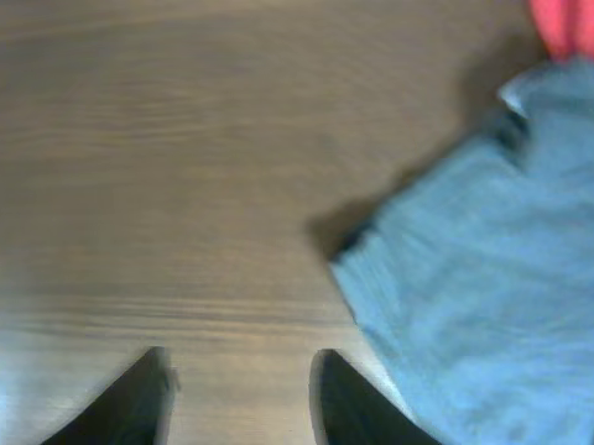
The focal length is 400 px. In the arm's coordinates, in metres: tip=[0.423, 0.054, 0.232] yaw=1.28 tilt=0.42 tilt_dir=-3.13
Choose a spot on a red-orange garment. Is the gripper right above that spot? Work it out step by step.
Red-orange garment: at (590, 22)
Going straight down, the gripper lands at: (280, 255)
Gap right in the image ≈ 0.213 m
Gap up in the image ≈ 0.168 m
Image right, in the arm's axes = (cos(yaw), sin(yaw)) = (cos(1.28), sin(1.28)) = (0.287, 0.958)
Image up, in the arm's axes = (-sin(yaw), cos(yaw)) = (-0.958, 0.287)
Move = gap right * image right + gap up * image up = 0.213 * (0.287, 0.958) + 0.168 * (-0.958, 0.287) = (-0.100, 0.252) m
Target = tip + move = (0.423, 0.054) + (-0.100, 0.252) = (0.323, 0.306) m
Distance to move = sqrt((-0.100)^2 + 0.252^2) = 0.271 m
Lined up (within 0.02 m)? 0.271 >= 0.02, so no
